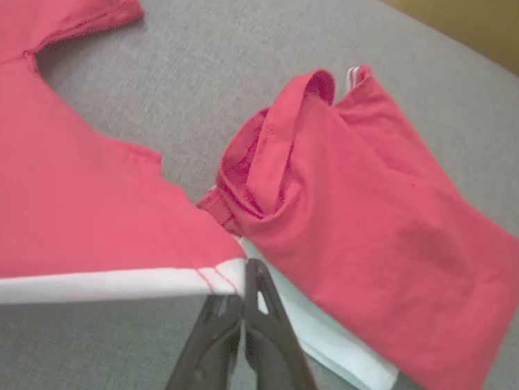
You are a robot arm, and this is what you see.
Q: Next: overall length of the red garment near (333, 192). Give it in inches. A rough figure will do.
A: 8 in
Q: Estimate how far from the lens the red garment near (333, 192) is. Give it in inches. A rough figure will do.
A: 8 in
